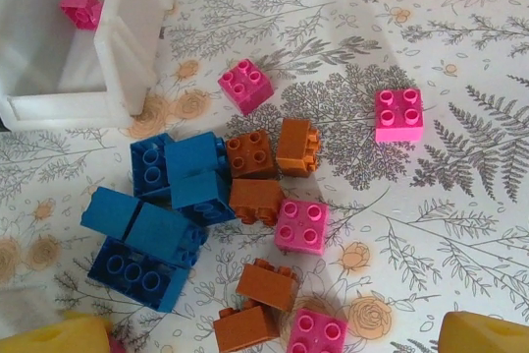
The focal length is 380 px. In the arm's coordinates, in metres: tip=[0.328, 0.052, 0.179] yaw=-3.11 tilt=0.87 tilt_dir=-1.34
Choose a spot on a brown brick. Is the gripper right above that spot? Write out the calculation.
Brown brick: pixel (267, 285)
Where the gripper would land: (326, 344)
Gap right in the picture: about -0.033 m
Gap up in the picture: about 0.034 m
Picture right, in the arm's axes = (cos(yaw), sin(yaw)) = (cos(-3.11), sin(-3.11)) = (-1.000, -0.032)
Picture up, in the arm's axes = (-sin(yaw), cos(yaw)) = (0.032, -1.000)
Move = gap right * picture right + gap up * picture up = -0.033 * (-1.000, -0.032) + 0.034 * (0.032, -1.000) = (0.034, -0.033) m
New position = tip + move = (0.328, 0.052) + (0.034, -0.033) = (0.362, 0.019) m
Distance to move = sqrt(0.034^2 + (-0.033)^2) = 0.047 m
Lined up (within 0.02 m)? 0.047 >= 0.02, so no
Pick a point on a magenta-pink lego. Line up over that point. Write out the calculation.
Magenta-pink lego: pixel (397, 108)
Where the gripper would land: (326, 344)
Gap right in the picture: about 0.061 m
Gap up in the picture: about 0.151 m
Picture right, in the arm's axes = (cos(yaw), sin(yaw)) = (cos(-3.11), sin(-3.11)) = (-1.000, -0.032)
Picture up, in the arm's axes = (-sin(yaw), cos(yaw)) = (0.032, -1.000)
Move = gap right * picture right + gap up * picture up = 0.061 * (-1.000, -0.032) + 0.151 * (0.032, -1.000) = (-0.056, -0.153) m
New position = tip + move = (0.328, 0.052) + (-0.056, -0.153) = (0.272, -0.101) m
Distance to move = sqrt((-0.056)^2 + (-0.153)^2) = 0.163 m
Already lined up (within 0.02 m)? 0.163 >= 0.02, so no
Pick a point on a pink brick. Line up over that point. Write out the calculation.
Pink brick: pixel (244, 85)
Where the gripper would land: (326, 344)
Gap right in the picture: about -0.051 m
Gap up in the picture: about 0.191 m
Picture right, in the arm's axes = (cos(yaw), sin(yaw)) = (cos(-3.11), sin(-3.11)) = (-1.000, -0.032)
Picture up, in the arm's axes = (-sin(yaw), cos(yaw)) = (0.032, -1.000)
Move = gap right * picture right + gap up * picture up = -0.051 * (-1.000, -0.032) + 0.191 * (0.032, -1.000) = (0.057, -0.189) m
New position = tip + move = (0.328, 0.052) + (0.057, -0.189) = (0.385, -0.137) m
Distance to move = sqrt(0.057^2 + (-0.189)^2) = 0.197 m
Already lined up (within 0.02 m)? 0.197 >= 0.02, so no
